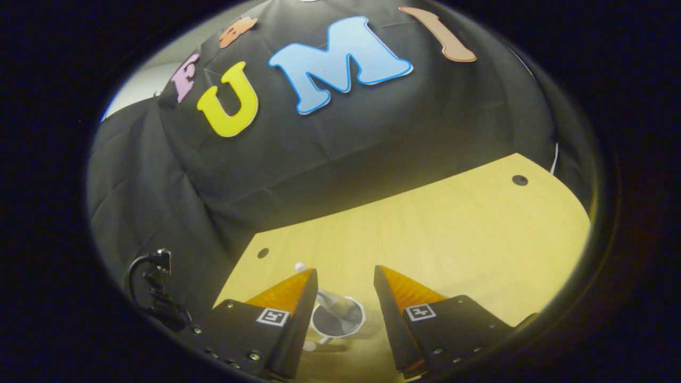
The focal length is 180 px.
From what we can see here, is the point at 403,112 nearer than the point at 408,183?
Yes

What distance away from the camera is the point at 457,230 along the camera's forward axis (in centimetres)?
28.4

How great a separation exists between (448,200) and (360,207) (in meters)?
0.265

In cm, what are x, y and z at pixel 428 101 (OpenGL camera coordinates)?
(23.0, 28.4, -34.6)

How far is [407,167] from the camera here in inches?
18.35

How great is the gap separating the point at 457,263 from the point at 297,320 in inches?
10.80

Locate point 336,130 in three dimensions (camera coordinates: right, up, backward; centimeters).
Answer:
(-1.4, 20.7, -44.4)

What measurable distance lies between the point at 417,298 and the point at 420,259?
8.57 inches

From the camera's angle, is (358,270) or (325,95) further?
(325,95)

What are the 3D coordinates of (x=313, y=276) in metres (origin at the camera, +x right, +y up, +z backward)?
(-0.025, -0.083, -0.139)

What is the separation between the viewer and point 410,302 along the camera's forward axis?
3.17 inches

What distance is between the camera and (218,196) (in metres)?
0.677

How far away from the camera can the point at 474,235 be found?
9.72 inches

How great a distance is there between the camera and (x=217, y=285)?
54.4cm

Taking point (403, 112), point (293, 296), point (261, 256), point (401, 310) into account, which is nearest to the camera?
point (401, 310)

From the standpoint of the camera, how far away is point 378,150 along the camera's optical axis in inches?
17.92

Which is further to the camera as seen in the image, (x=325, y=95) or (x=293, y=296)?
(x=325, y=95)

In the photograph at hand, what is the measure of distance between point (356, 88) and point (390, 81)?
0.093m

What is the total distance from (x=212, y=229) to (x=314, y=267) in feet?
2.717

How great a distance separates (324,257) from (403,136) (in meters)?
0.411

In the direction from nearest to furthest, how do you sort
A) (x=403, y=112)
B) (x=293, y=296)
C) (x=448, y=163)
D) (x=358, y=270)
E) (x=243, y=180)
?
(x=293, y=296) < (x=358, y=270) < (x=403, y=112) < (x=448, y=163) < (x=243, y=180)

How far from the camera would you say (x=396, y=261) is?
0.294 metres

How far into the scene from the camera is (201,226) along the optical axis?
694 mm
